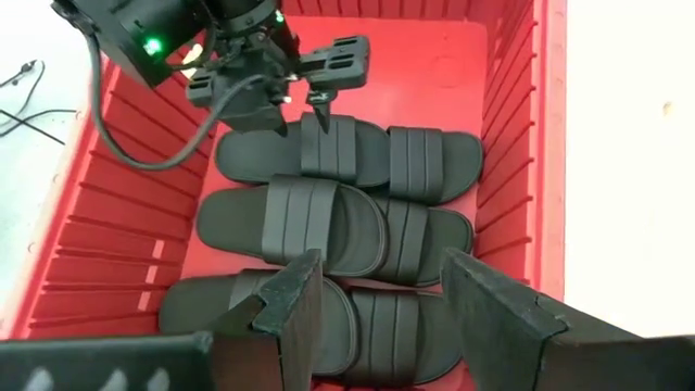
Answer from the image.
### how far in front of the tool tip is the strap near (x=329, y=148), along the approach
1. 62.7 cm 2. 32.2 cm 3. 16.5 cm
2

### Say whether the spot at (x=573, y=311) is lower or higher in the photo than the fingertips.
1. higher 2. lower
2

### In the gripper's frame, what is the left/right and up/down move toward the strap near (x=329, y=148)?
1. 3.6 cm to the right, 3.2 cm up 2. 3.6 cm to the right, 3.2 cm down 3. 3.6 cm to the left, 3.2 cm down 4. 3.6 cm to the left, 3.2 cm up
3

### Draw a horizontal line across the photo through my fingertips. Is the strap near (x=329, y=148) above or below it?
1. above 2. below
1

